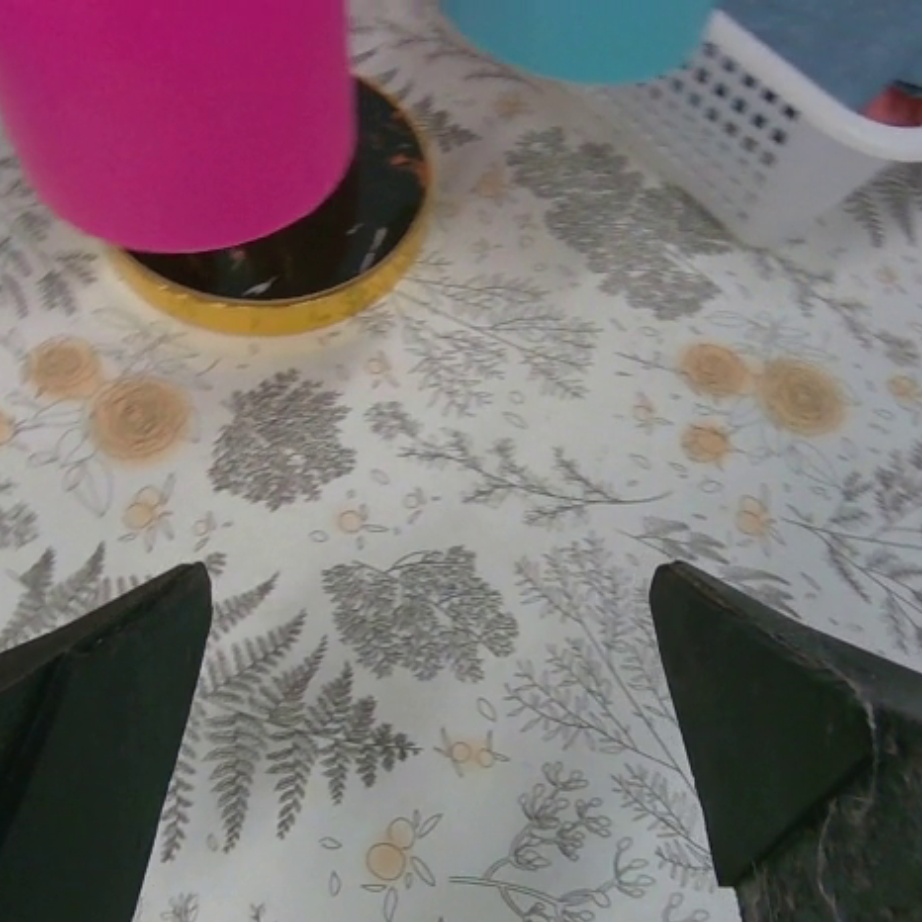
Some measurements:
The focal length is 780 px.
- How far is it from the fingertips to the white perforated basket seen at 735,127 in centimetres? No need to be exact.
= 27
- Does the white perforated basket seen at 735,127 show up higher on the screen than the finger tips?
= yes
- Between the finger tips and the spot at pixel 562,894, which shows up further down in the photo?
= the spot at pixel 562,894
